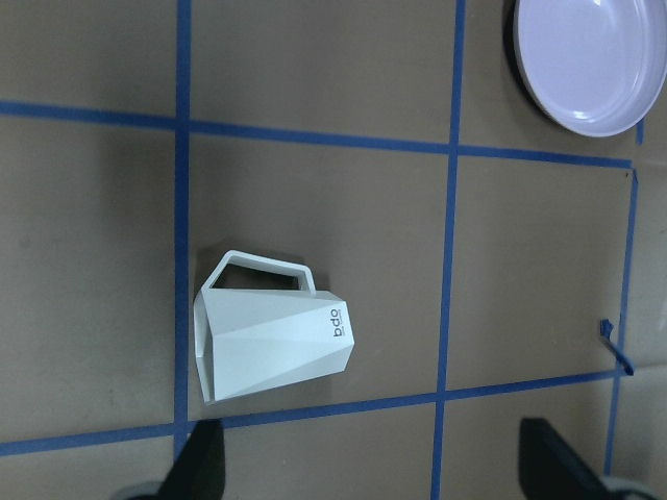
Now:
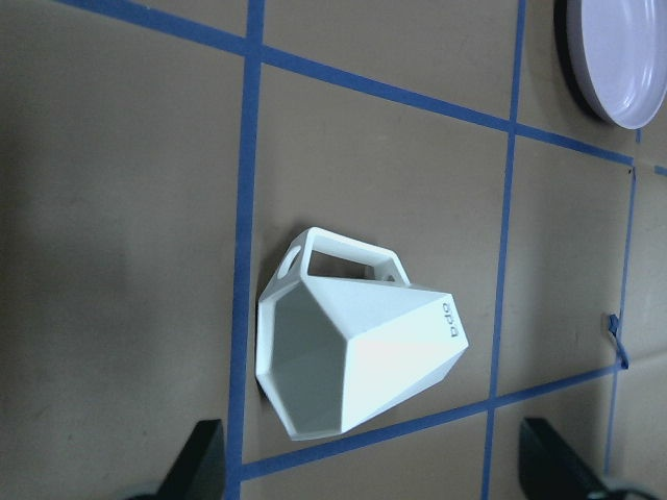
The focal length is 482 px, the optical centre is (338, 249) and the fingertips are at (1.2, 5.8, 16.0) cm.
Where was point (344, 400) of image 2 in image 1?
[214, 379]
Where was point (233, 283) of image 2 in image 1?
[175, 292]
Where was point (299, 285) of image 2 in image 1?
[201, 295]
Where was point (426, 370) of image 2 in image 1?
[298, 363]
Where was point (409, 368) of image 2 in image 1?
[280, 359]
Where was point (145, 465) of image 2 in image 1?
[112, 413]
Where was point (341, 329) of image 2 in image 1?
[211, 328]
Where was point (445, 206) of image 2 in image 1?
[375, 225]
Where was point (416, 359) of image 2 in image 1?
[288, 353]
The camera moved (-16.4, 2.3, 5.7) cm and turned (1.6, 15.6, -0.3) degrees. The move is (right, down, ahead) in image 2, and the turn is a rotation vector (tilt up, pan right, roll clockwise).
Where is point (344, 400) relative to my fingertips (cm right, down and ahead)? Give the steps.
In image 1: (214, 379)
Lens distortion: small
Without the rotation = (214, 379) rotated by (-1.6, -15.6, 0.3) degrees = (57, 409)
Disparity in x = 57 - 344 = -287 px
Pixels from centre = 57 - 338 = -281 px
Depth = (focal length · move right - pixels from centre · move ahead) / disparity = (482 · (-16.4) - (-281) · 5.7) / (-287) = (-7904.8 - (-1601.7)) / (-287) = -6303.1 / (-287) = 22.0 cm
Right of the camera = (x - centre x) · depth / focal length = (344 - 338) · 22.0 / 482 = 0.3 cm
Down from the camera = (y - centre y) · depth / focal length = (400 - 249) · 22.0 / 482 = 6.9 cm
Offset = (right, down, depth) - fingertips = (0.3, 6.9, 22.0) - (1.2, 5.8, 16.0) = (-0.9, 1.1, 6.0) cm
Would the fingertips close on that exact spot? no
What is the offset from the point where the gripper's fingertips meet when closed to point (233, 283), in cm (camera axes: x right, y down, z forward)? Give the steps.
In image 1: (175, 292)
Lens distortion: small
Without the rotation = (175, 292) rotated by (-1.6, -15.6, 0.3) degrees = (8, 312)
Disparity in x = 8 - 233 = -225 px
Pixels from centre = 8 - 338 = -330 px
Depth = (focal length · move right - pixels from centre · move ahead) / disparity = (482 · (-16.4) - (-330) · 5.7) / (-225) = (-7904.8 - (-1881)) / (-225) = -6023.8 / (-225) = 26.8 cm
Right of the camera = (x - centre x) · depth / focal length = (233 - 338) · 26.8 / 482 = -5.8 cm
Down from the camera = (y - centre y) · depth / focal length = (283 - 249) · 26.8 / 482 = 1.9 cm
Offset = (right, down, depth) - fingertips = (-5.8, 1.9, 26.8) - (1.2, 5.8, 16.0) = (-7.0, -3.9, 10.8) cm
Would the fingertips close on that exact spot? no
